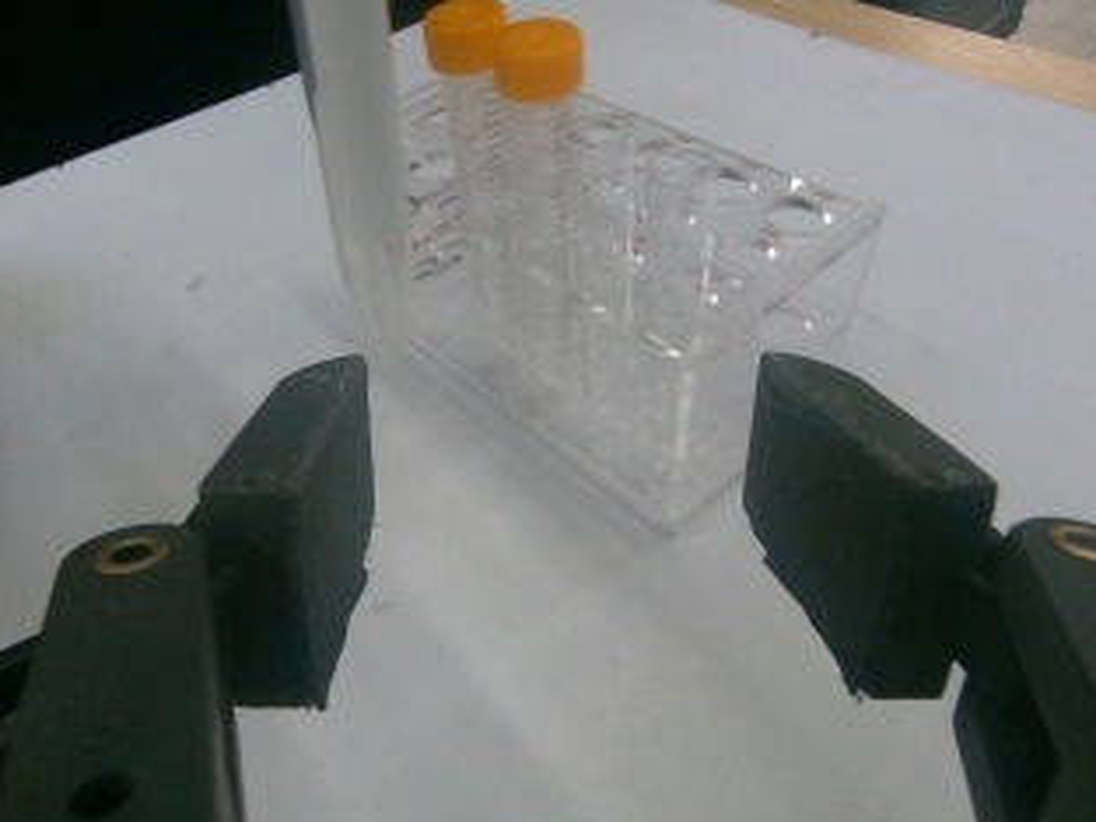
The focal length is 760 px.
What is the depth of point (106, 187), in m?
0.384
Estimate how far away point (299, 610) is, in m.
0.076
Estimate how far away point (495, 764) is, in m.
0.184
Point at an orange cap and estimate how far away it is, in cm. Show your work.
Location: (540, 47)
Opposite edges: (498, 59), (583, 59)
Size in the image = 583 − 498 = 85 px
Actual size ≈ 1.9 cm
Depth = focal length × actual size / size in the image = 760 × 1.9 / 85 = 17.0 cm
